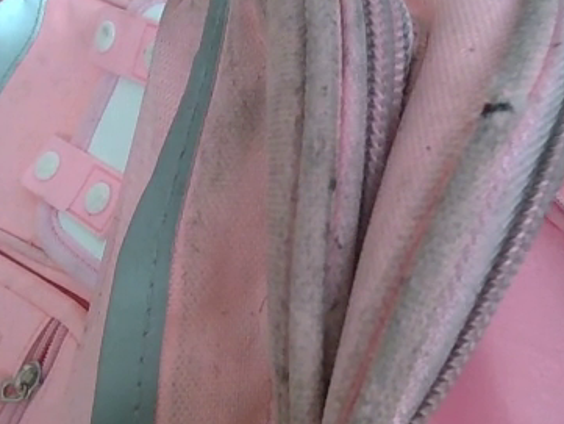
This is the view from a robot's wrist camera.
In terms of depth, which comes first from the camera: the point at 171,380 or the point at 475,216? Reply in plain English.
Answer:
the point at 475,216
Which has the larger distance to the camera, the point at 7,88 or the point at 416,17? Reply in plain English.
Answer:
The point at 7,88 sits farther back.
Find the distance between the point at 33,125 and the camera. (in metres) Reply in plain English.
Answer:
It's about 0.297 m away.
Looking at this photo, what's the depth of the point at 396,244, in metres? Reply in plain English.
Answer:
The point at 396,244 sits about 0.068 m away.
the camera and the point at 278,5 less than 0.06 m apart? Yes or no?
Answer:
No.
